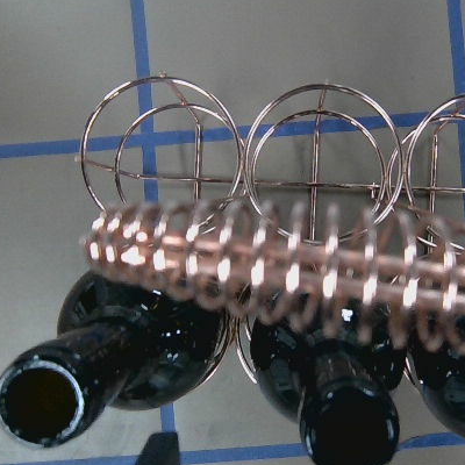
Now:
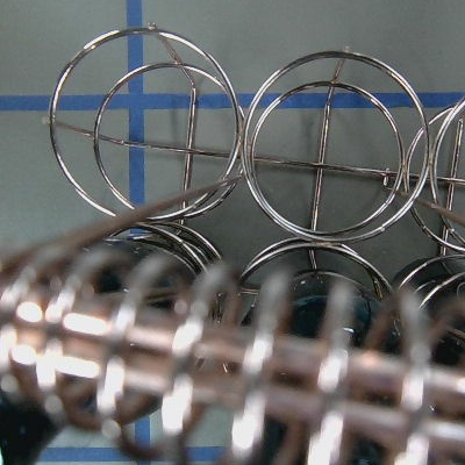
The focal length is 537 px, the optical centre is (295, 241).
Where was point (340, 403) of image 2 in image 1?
moved
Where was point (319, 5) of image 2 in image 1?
[302, 45]
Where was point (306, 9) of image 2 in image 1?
[292, 50]
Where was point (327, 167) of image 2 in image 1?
[320, 185]
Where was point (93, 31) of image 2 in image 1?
[108, 82]
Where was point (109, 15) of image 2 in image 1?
[121, 67]
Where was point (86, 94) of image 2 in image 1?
[105, 136]
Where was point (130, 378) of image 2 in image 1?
moved
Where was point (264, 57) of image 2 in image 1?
[258, 93]
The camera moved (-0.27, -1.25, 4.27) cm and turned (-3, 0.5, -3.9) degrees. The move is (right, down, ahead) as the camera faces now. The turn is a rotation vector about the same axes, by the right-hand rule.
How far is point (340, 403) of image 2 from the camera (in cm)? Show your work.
Same point in image 1: it moved, so can't triangulate
Estimated depth ≈ 10.5 cm
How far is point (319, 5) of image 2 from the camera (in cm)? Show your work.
Same point in image 1: (302, 45)
Lens distortion: small
Without the rotation = (302, 45) rotated by (3, -0.5, 3.9) degrees = (312, 13)
Shift in y = 13 − 5 = 8 px, too small to triangulate
Estimated depth ≈ 34.9 cm
